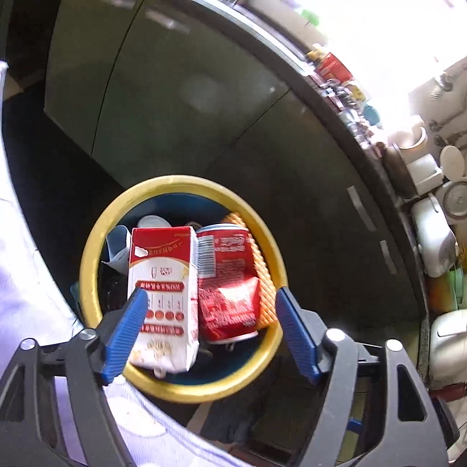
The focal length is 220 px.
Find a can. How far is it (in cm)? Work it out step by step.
Position in the image: (225, 284)
Edges: (227, 223), (230, 343)
Span in the image = √((230 − 227)² + (343 − 223)²) = 120 px
Actual span ≈ 11.3 cm
Depth = focal length × actual span ÷ span in the image = 220 × 11.3 ÷ 120 = 20.7 cm
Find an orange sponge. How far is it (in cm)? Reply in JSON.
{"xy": [265, 284], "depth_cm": 22.8}
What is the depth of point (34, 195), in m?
0.635
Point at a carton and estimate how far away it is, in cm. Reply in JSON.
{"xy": [162, 273], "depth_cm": 17.0}
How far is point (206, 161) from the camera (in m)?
0.554
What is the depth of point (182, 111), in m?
0.472
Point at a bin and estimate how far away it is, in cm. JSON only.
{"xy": [89, 273], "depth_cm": 15.3}
